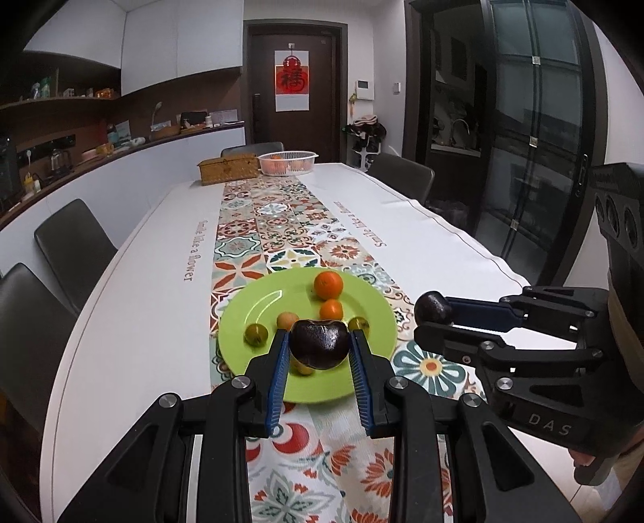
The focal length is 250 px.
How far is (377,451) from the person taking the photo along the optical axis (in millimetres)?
184

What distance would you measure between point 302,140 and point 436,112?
5.076 feet

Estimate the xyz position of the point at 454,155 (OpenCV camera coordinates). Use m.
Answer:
(1.306, -1.135, 1.933)

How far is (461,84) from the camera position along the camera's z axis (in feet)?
6.29

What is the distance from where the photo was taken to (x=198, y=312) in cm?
33.6

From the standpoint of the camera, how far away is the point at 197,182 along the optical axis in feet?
3.33

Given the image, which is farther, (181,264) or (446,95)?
(446,95)

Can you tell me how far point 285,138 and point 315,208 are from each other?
193.6cm

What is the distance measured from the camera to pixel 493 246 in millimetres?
1275

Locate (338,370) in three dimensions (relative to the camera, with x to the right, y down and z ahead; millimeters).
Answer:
(20, 104, 251)

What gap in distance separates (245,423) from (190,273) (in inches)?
16.26

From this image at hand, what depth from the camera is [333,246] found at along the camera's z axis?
0.49 meters

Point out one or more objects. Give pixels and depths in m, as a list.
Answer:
- green plate [258,306]: 0.330 m
- dark purple fruit [320,350]: 0.113 m
- white plastic basket [288,161]: 0.938 m
- white tablecloth [161,262]: 0.449 m
- woven box [228,169]: 0.933 m

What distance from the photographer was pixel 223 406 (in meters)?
0.07

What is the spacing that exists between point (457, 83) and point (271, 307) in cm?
324.6

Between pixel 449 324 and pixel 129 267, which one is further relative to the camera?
pixel 129 267

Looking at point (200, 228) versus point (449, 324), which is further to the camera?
point (200, 228)

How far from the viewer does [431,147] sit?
71.49 inches
